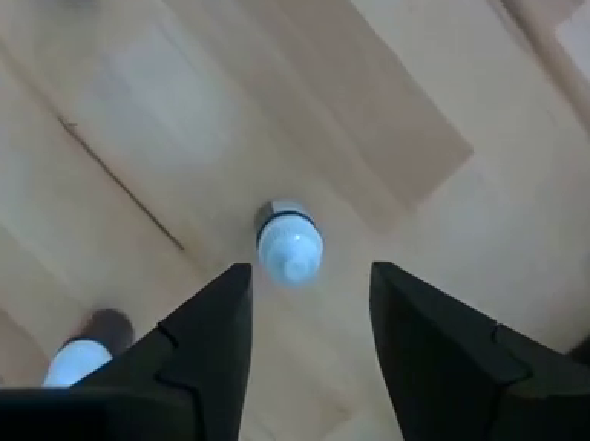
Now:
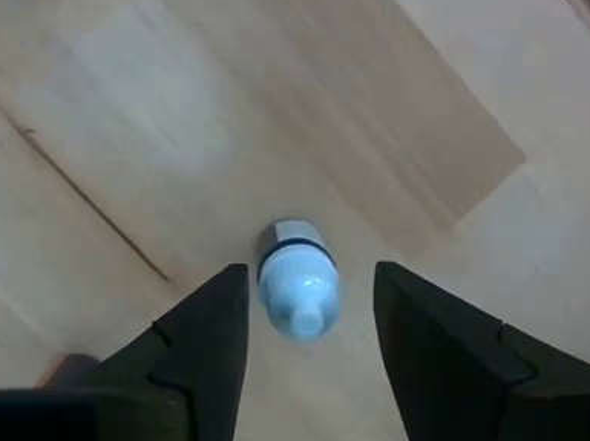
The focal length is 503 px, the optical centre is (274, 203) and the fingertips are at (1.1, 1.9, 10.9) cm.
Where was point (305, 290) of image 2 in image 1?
[295, 245]
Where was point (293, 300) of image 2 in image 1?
[286, 254]
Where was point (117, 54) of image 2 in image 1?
[146, 64]
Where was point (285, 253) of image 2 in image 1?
[279, 221]
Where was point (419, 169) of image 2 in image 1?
[387, 160]
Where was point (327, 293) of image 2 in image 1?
[312, 248]
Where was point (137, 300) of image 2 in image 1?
[156, 266]
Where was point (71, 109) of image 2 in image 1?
[107, 107]
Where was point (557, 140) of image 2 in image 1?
[498, 138]
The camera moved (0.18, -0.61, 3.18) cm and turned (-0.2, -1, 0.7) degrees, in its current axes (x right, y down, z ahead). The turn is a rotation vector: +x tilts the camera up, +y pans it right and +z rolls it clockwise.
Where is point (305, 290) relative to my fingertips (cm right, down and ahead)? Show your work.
In image 1: (295, 245)
Lens distortion: small
Corrected for the turn = (295, 245) rotated by (0.2, 1, -0.7) degrees = (304, 243)
Parallax in y = 243 - 290 = -47 px
Pixels from centre = 243 - 203 = 40 px
Depth = (focal length · move down - pixels from centre · move ahead) / parallax = (503 · (-0.61) - 40 · 3.18) / (-47) = (-306.83 - 127.2) / (-47) = -434.03 / (-47) = 9.2 cm
Right of the camera = (x - centre x) · depth / focal length = (305 - 274) · 9.2 / 503 = 0.6 cm
Down from the camera = (y - centre y) · depth / focal length = (290 - 203) · 9.2 / 503 = 1.6 cm
From the fingertips = (right, down, depth) - fingertips = (0.6, 1.6, 9.2) - (1.1, 1.9, 10.9) = (-0.5, -0.3, -1.7) cm
Between the fingers? yes
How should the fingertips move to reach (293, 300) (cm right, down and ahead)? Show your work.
In image 1: (286, 254)
Lens distortion: small
Corrected for the turn = (286, 254) rotated by (0.2, 1, -0.7) degrees = (295, 252)
Parallax in y = 252 - 300 = -48 px
Pixels from centre = 252 - 203 = 49 px
Depth = (focal length · move down - pixels from centre · move ahead) / parallax = (503 · (-0.61) - 49 · 3.18) / (-48) = (-306.83 - 155.82) / (-48) = -462.65 / (-48) = 9.6 cm
Right of the camera = (x - centre x) · depth / focal length = (293 - 274) · 9.6 / 503 = 0.4 cm
Down from the camera = (y - centre y) · depth / focal length = (300 - 203) · 9.6 / 503 = 1.9 cm
From the fingertips = (right, down, depth) - fingertips = (0.4, 1.9, 9.6) - (1.1, 1.9, 10.9) = (-0.7, 0.0, -1.3) cm
Between the fingers? yes
